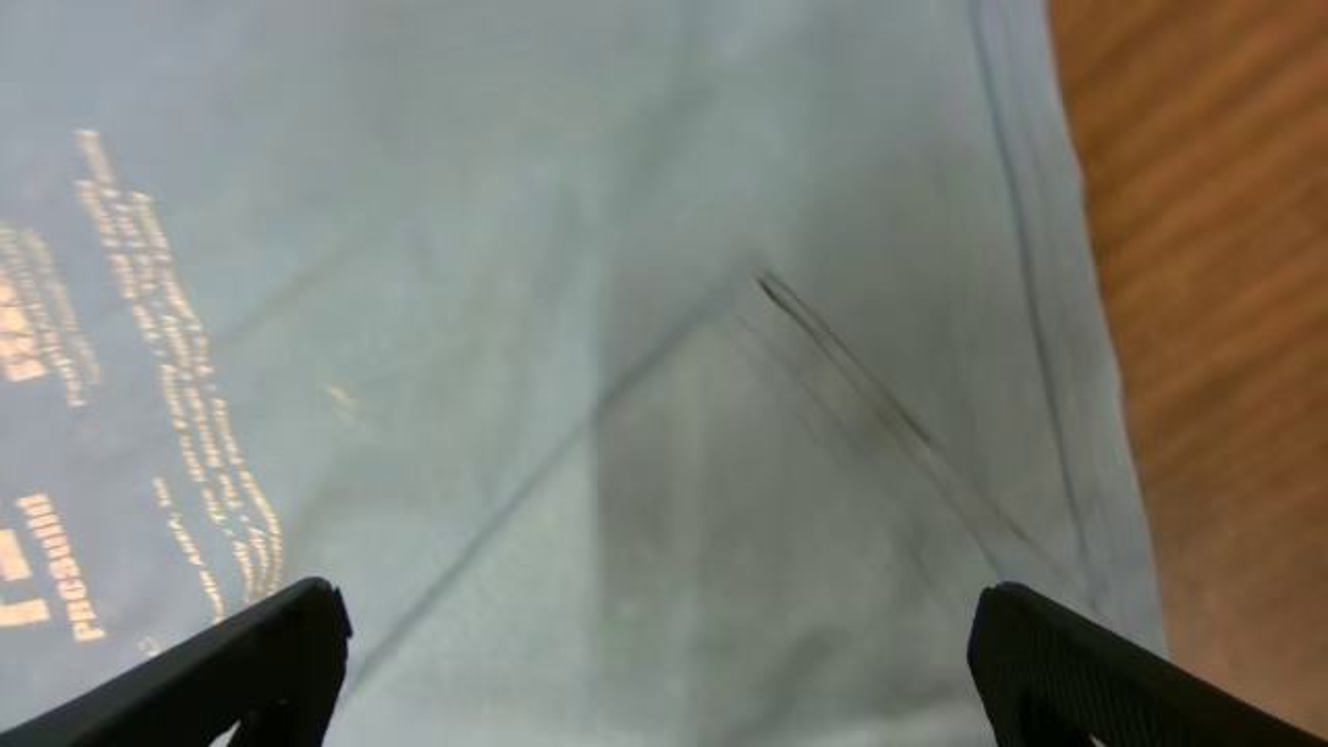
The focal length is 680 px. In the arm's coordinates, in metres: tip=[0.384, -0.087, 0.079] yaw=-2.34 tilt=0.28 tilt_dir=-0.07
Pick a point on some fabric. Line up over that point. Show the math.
Fabric: pixel (389, 216)
Going straight down, the gripper lands at: (720, 431)
Error right in the picture ≈ -0.095 m
Error up in the picture ≈ 0.055 m
Picture right, in the arm's axes = (cos(yaw), sin(yaw)) = (cos(-2.34), sin(-2.34)) = (-0.696, -0.718)
Picture up, in the arm's axes = (-sin(yaw), cos(yaw)) = (0.718, -0.696)
Move = error right × picture right + error up × picture up = -0.095 × (-0.696, -0.718) + 0.055 × (0.718, -0.696) = (0.106, 0.030) m
Goal = tip + move = (0.384, -0.087) + (0.106, 0.030) = (0.490, -0.057) m
Distance to move = √(0.106² + 0.030²) = 0.110 m
Lined up already (within 0.02 m)? 0.110 ≥ 0.02, so no
